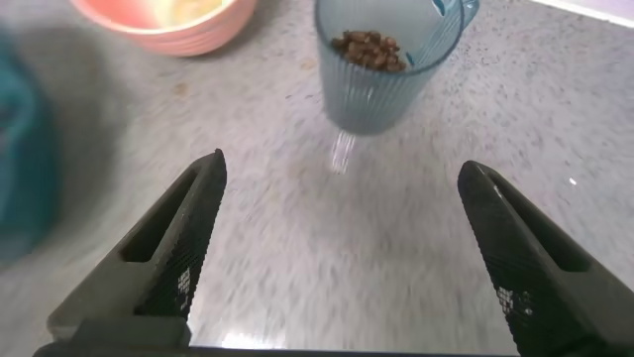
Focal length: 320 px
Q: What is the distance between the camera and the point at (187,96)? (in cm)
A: 29 cm
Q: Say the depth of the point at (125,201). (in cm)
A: 27 cm
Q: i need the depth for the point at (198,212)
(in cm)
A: 10 cm
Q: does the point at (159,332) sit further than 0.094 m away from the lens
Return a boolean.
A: false
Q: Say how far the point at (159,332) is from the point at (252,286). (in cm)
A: 19 cm
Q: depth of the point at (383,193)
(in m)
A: 0.27 m
